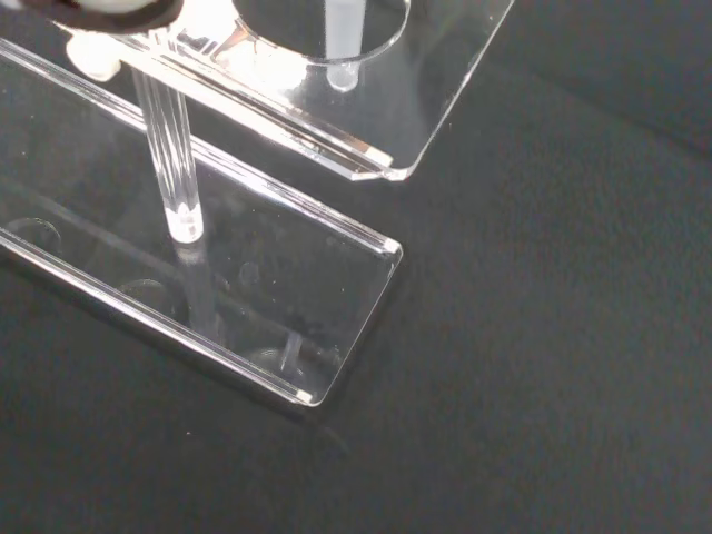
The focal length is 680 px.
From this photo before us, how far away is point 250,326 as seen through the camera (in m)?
0.33

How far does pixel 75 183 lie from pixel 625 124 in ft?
1.04

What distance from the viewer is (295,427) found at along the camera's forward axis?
31.1cm

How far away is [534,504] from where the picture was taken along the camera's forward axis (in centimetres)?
31.4

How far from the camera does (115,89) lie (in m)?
0.37

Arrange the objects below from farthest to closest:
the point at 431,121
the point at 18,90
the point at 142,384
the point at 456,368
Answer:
the point at 18,90 > the point at 456,368 > the point at 142,384 > the point at 431,121

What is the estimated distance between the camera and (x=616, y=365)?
0.35 meters

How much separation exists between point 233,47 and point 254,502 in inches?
8.05

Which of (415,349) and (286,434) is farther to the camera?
(415,349)

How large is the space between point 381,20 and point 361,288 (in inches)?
7.43

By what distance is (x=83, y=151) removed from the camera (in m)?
0.35

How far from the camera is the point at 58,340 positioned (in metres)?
0.31

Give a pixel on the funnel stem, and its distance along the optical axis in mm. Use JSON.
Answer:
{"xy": [343, 33], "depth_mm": 166}

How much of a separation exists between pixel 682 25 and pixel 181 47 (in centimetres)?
41.2

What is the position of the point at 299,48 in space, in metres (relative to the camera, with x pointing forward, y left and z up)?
(0.162, 0.014, 0.052)

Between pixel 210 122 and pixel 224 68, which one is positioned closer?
pixel 224 68

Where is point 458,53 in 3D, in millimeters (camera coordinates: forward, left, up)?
(170, -25, 54)

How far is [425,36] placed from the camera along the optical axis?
0.17m
